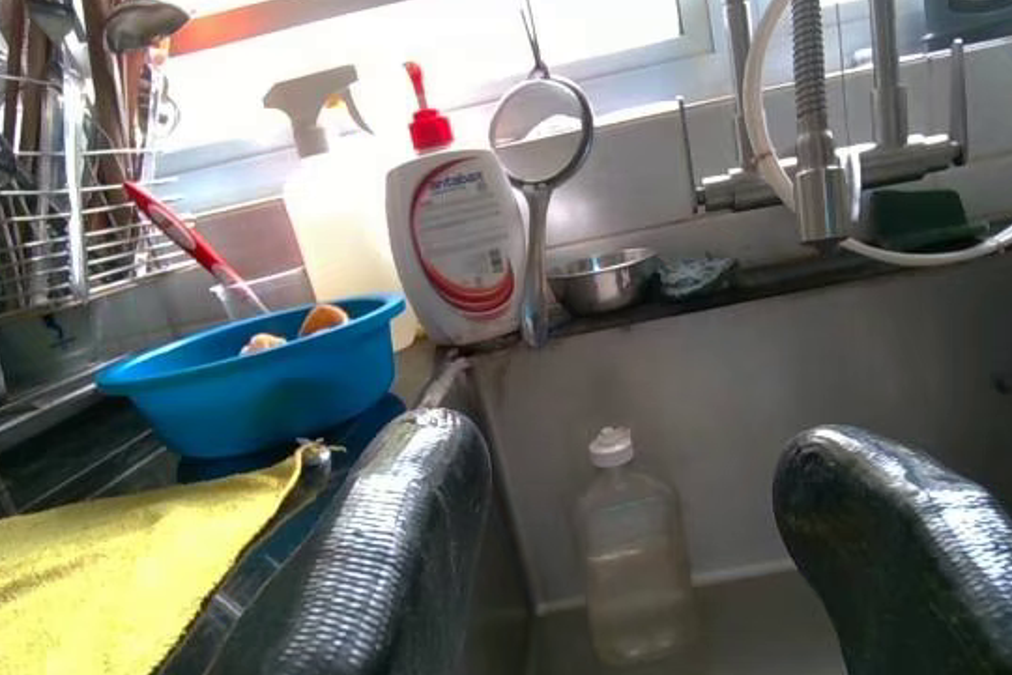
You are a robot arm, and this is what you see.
Depth reading at the utensil at <541, 107> in mm? Reply in plain English.
Answer: As far as I can tell, the utensil at <541, 107> is 542 mm from the camera.
the steel bowl at <595, 285>, width
Report lengths in mm. Reply in plain English.
Answer: The steel bowl at <595, 285> has a width of 73 mm.
At what distance from the camera does the bottle at <629, 520> appear in mm? Reply in plain English.
Answer: The estimated depth of the bottle at <629, 520> from the camera is 508 mm.
Before I pick it up, is the bottle at <629, 520> wider than 40 mm? (Y/N)
Answer: Y
